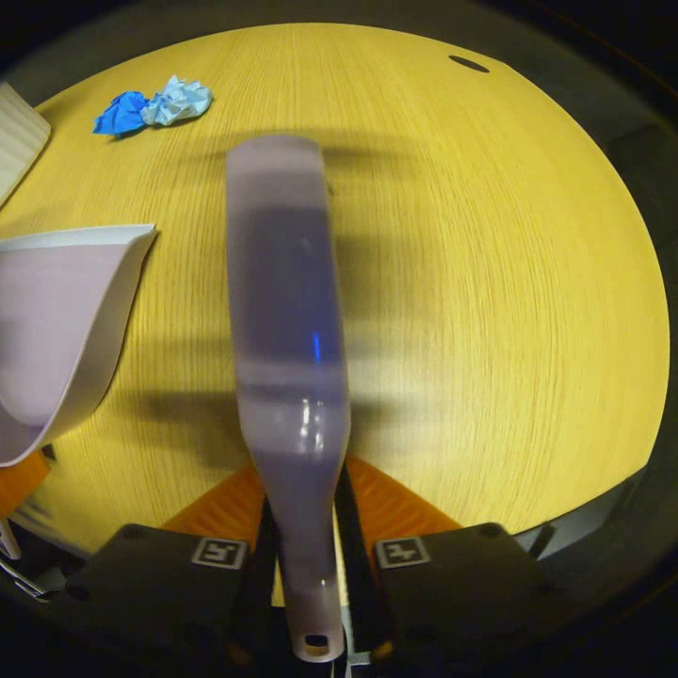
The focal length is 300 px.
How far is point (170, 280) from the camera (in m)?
0.134
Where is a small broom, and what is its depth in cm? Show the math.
Pixel: (287, 311)
Opposite edges: (237, 406), (348, 395)
Size in pixels = √((348 - 237)² + (406 - 395)²) = 112 px
Real size ≈ 3.4 cm
Depth = focal length × real size / size in pixels = 300 × 3.4 / 112 = 9.1 cm
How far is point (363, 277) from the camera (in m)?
0.132
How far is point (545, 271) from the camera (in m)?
0.128
